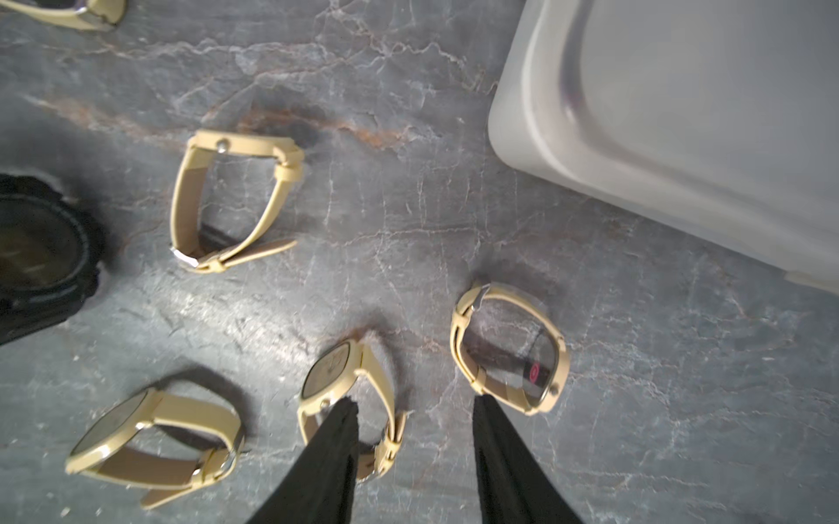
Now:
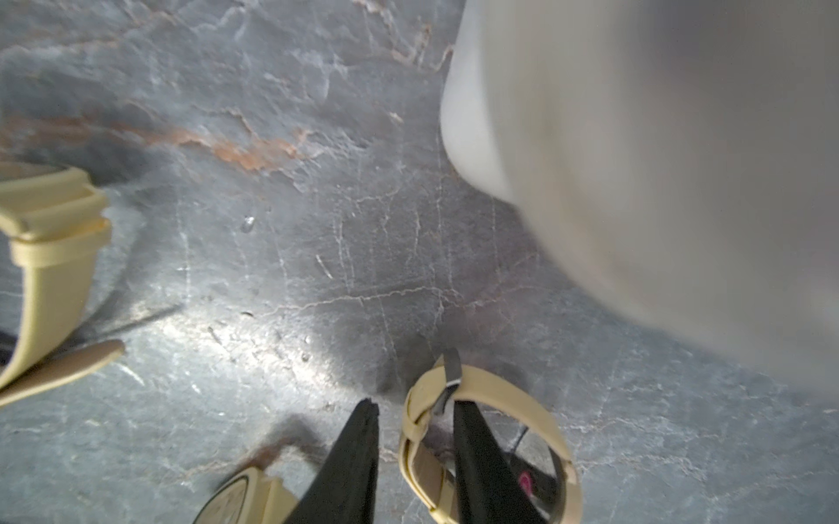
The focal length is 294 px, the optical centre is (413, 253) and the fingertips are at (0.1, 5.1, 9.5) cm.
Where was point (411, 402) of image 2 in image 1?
[458, 303]
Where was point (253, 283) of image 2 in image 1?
[366, 215]
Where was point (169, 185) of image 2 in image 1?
[328, 151]
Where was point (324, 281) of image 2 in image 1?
[407, 218]
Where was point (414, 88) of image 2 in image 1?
[472, 104]
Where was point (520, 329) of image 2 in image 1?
[530, 264]
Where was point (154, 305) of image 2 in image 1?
[306, 223]
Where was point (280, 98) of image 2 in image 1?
[396, 106]
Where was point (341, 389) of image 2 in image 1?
[410, 292]
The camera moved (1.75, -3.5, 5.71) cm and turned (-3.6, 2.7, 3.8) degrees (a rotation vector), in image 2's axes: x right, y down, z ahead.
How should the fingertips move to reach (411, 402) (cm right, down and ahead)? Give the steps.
In image 1: (458, 303)
Lens distortion: small
With the camera's turn undone = (458, 303) rotated by (3.6, -2.7, -3.8) degrees = (446, 281)
Shift in y = 281 − 402 = -121 px
Pixels from centre = 281 − 253 = 28 px
Depth = (focal length × move down − pixels from centre × move ahead) ÷ shift = (294 × (-3.5) − 28 × 5.71) ÷ (-121) = (-1029 − 159.88) ÷ (-121) = -1188.88 ÷ (-121) = 9.8 cm
Right of the camera ≈ -0.1 cm
Down from the camera ≈ 4.6 cm
From the fingertips = (right, down, depth) − fingertips = (-0.1, 4.6, 9.8) − (0.1, 5.1, 9.5) = (-0.2, -0.5, 0.3) cm
If I closed now, would that point be between the fingertips? yes
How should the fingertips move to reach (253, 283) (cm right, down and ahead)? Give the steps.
In image 1: (366, 215)
Lens distortion: small
With the camera's turn undone = (366, 215) rotated by (3.6, -2.7, -3.8) degrees = (348, 199)
Shift in x = 348 − 253 = 95 px
Pixels from centre = 348 − 413 = -65 px
Depth = (focal length × move right − pixels from centre × move ahead) ÷ shift = (294 × 1.75 − (-65) × 5.71) ÷ 95 = (514.5 − (-371.15)) ÷ 95 = 885.65 ÷ 95 = 9.3 cm
Right of the camera = (x − centre x) × depth ÷ focal length = (253 − 413) × 9.3 ÷ 294 = -5.1 cm
Down from the camera = (y − centre y) × depth ÷ focal length = (283 − 253) × 9.3 ÷ 294 = 0.9 cm
From the fingertips = (right, down, depth) − fingertips = (-5.1, 0.9, 9.3) − (0.1, 5.1, 9.5) = (-5.2, -4.2, -0.2) cm
If I closed now, would that point be between the fingertips? no
